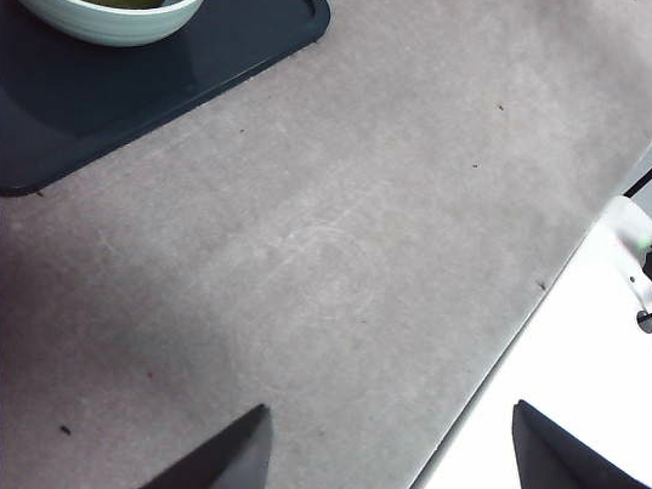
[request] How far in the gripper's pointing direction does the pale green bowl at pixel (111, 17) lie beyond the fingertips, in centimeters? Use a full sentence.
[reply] Along the tool axis, the pale green bowl at pixel (111, 17) sits beyond the tool tip by 20.5 centimeters.
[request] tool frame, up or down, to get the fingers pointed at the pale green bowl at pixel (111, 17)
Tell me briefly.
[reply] You'd move up.
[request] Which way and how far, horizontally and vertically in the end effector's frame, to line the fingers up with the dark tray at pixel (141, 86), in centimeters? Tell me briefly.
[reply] It's 15.1 centimeters to the left and 6.7 centimeters up.
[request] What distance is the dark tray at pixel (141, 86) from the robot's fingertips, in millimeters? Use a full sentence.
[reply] From the end effector fingertips to the dark tray at pixel (141, 86) it is 295 millimeters.
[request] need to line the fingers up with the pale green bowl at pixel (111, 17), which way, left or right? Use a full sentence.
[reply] Aligning the TCP with the pale green bowl at pixel (111, 17) requires a shift to the left.
